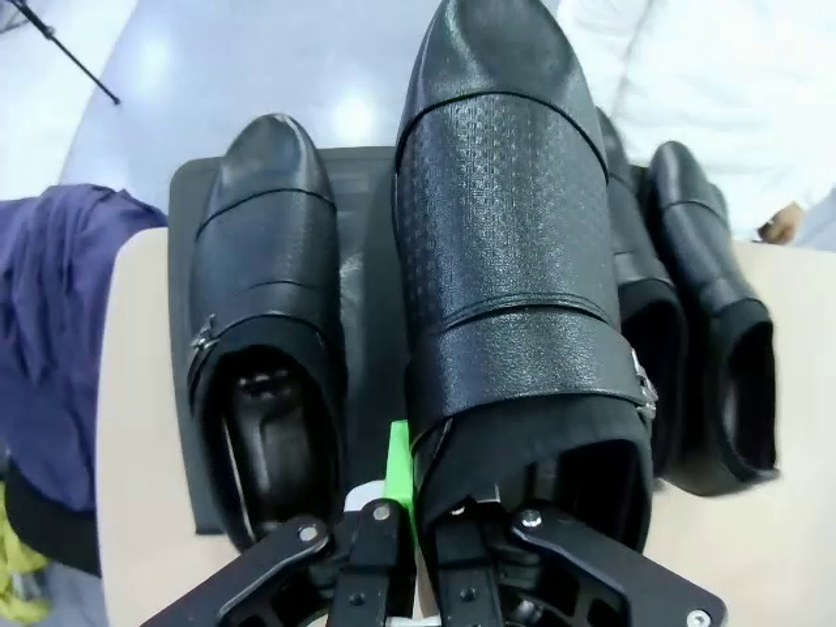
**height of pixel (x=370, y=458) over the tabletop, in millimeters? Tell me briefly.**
Its height is 73 millimeters.

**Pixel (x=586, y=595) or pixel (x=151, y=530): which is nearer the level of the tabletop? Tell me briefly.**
It's pixel (x=151, y=530).

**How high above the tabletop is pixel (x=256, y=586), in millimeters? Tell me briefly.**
It's 283 millimeters up.

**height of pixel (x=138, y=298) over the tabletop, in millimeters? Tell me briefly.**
Its height is 0 millimeters.

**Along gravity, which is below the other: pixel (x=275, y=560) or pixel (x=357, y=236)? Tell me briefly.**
Pixel (x=357, y=236) is lower.

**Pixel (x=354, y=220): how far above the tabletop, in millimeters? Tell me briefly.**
It's 112 millimeters up.

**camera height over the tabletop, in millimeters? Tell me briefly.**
It's 382 millimeters up.

